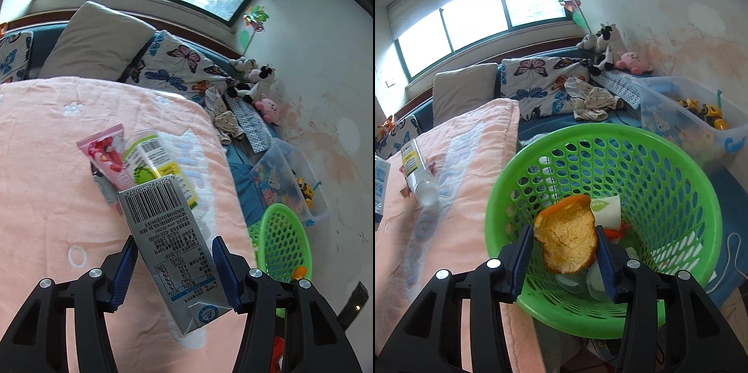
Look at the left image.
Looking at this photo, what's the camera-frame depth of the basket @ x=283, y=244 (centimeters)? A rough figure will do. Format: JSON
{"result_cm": 44}
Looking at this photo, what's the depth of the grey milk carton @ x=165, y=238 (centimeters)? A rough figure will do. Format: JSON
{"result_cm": 10}
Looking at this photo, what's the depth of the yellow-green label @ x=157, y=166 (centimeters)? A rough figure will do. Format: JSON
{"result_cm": 20}
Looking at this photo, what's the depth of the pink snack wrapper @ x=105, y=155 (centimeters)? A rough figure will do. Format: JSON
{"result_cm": 24}
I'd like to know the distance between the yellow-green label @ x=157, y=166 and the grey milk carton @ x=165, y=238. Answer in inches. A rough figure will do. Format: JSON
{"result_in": 5}
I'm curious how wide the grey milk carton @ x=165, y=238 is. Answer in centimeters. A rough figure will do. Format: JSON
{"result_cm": 4}
